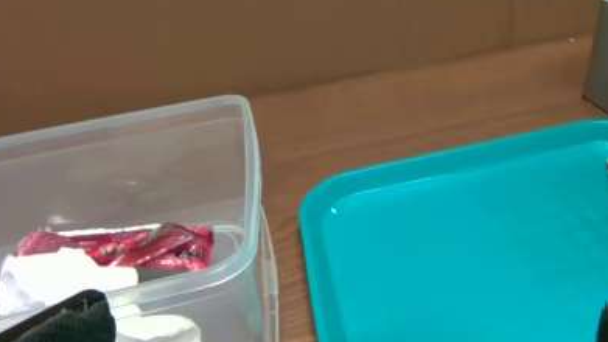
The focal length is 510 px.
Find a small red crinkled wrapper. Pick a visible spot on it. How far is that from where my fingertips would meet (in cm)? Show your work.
Where the fingertips would meet: pixel (352, 318), depth ≈ 9.5 cm
Small red crinkled wrapper: pixel (171, 246), depth ≈ 33.0 cm
Forward = object depth − fingertip depth = 33.0 − 9.5 = 23.5 cm
Right of the fingertips ≈ -12.1 cm
Down from the fingertips ≈ 3.6 cm
Straight-line distance = √(forward² + right² + down²) = √(23.5² + (-12.1)² + 3.6²) = 26.7 cm
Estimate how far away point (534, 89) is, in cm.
54.1
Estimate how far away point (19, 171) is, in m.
0.339
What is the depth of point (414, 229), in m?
0.366
